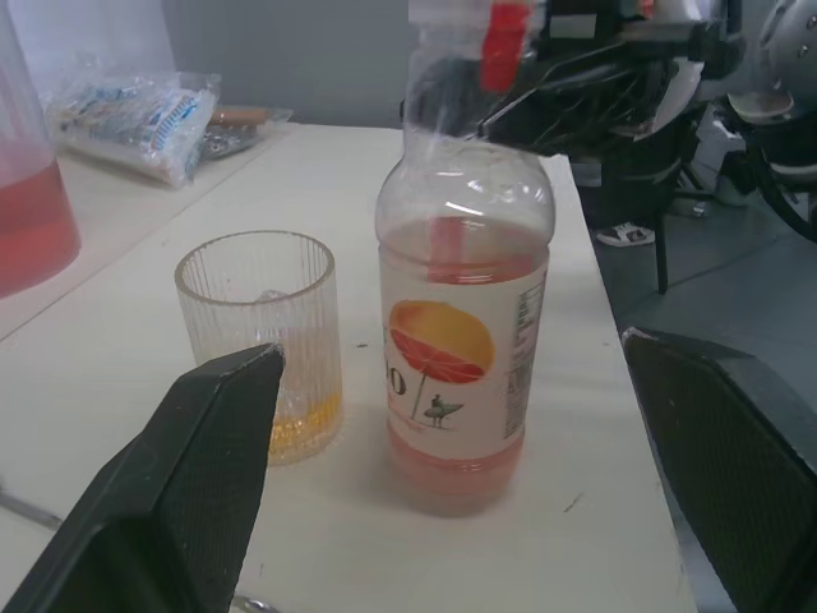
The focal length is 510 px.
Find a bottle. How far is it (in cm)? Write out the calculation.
Location: (466, 216)
Opposite edges: (380, 250), (545, 274)
Span in pixels = √((545 - 380)² + (274 - 250)²) = 167 px
Real span ≈ 5.8 cm
Depth = focal length × real span / span in pixels = 510 × 5.8 / 167 = 17.7 cm
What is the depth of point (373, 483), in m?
0.234
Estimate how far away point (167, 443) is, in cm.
6.2
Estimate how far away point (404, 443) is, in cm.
21.0
